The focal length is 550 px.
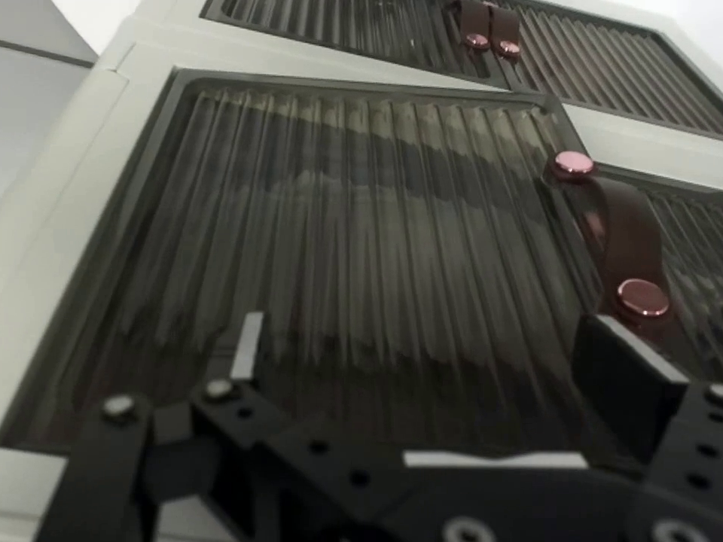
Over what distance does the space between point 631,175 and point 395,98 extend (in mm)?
139

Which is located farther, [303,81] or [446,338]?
[303,81]

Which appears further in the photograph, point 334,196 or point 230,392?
point 334,196

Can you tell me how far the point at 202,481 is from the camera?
0.112m

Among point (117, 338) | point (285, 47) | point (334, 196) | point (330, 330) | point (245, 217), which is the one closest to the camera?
point (117, 338)

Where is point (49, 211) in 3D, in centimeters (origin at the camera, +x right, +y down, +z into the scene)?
(-11.1, -2.1, 18.9)

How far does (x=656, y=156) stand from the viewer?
1.131ft

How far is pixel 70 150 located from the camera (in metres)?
0.214

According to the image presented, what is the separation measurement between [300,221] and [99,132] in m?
0.093

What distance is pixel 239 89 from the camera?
291 millimetres

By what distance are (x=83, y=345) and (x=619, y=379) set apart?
0.149 m

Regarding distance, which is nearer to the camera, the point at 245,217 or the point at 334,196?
the point at 245,217

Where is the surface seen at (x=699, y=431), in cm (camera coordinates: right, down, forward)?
(5.9, 2.8, 10.2)

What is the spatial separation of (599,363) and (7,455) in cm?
15.3

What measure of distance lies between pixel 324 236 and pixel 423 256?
0.043 m

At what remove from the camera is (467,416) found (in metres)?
0.182

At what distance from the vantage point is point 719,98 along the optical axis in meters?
0.441

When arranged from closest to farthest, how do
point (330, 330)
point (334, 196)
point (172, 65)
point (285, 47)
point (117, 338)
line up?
point (117, 338)
point (330, 330)
point (334, 196)
point (172, 65)
point (285, 47)

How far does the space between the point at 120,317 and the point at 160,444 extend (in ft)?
0.267

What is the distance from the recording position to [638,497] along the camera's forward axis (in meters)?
0.084

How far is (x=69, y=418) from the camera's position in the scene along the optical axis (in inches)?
5.68

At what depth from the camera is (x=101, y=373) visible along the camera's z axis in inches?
6.17

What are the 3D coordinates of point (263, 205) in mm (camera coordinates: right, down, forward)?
(-42, -28, 233)
